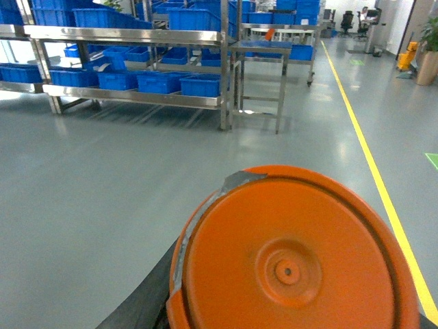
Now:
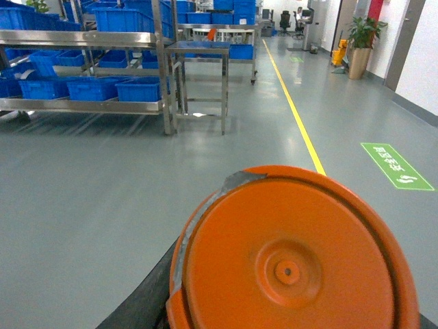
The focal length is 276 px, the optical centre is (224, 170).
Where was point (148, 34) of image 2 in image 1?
[215, 33]
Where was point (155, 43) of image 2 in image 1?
[220, 41]
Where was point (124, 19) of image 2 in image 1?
[194, 18]
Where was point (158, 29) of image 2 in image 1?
[224, 28]
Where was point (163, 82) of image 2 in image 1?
[224, 79]
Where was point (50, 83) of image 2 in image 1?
[123, 76]
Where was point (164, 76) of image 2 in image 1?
[225, 73]
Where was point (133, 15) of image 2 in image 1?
[203, 15]
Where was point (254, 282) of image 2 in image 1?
moved
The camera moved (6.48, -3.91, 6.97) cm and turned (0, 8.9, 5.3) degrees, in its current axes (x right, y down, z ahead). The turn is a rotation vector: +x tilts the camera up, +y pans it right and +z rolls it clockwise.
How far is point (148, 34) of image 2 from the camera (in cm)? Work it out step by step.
Match in image 1: (215, 33)
Lens distortion: small
Without the rotation = (215, 33) rotated by (0, -8.9, -5.3) degrees = (159, 34)
Disparity in x = 159 − 148 = 11 px
Pixels from centre = 159 − 224 = -65 px
Depth = (focal length × move right − pixels from centre × move ahead) ÷ disparity = (276 × 6.48 − (-65) × 6.97) ÷ 11 = (1788.48 − (-453.05)) ÷ 11 = 2241.53 ÷ 11 = 203.8 cm
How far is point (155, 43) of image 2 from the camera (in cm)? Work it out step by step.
Match in image 1: (220, 41)
Lens distortion: small
Without the rotation = (220, 41) rotated by (0, -8.9, -5.3) degrees = (165, 42)
Disparity in x = 165 − 155 = 10 px
Pixels from centre = 165 − 224 = -59 px
Depth = (focal length × move right − pixels from centre × move ahead) ÷ disparity = (276 × 6.48 − (-59) × 6.97) ÷ 10 = (1788.48 − (-411.23)) ÷ 10 = 2199.71 ÷ 10 = 220.0 cm
